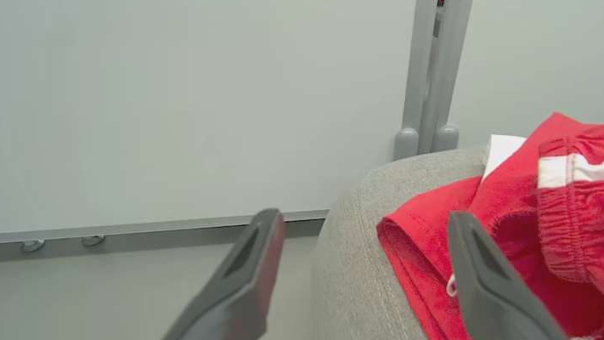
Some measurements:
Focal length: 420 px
Point (47, 135) appears at a camera distance of 62.3 cm.
For point (396, 338) versus point (290, 71), the deeper object is point (290, 71).
Measured from the camera, the farther of point (221, 211) and point (333, 39) is point (221, 211).
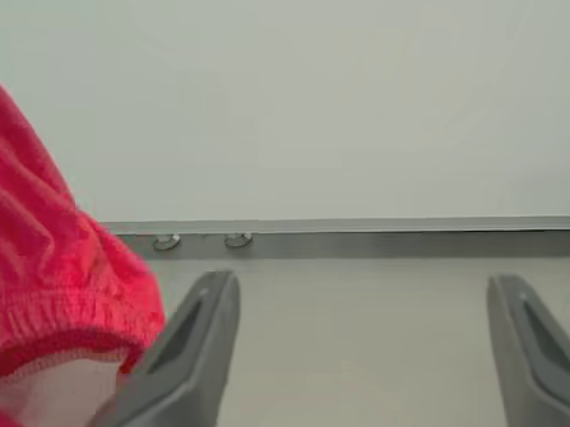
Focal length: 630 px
Point (4, 186) appears at a camera distance of 17.5 cm.
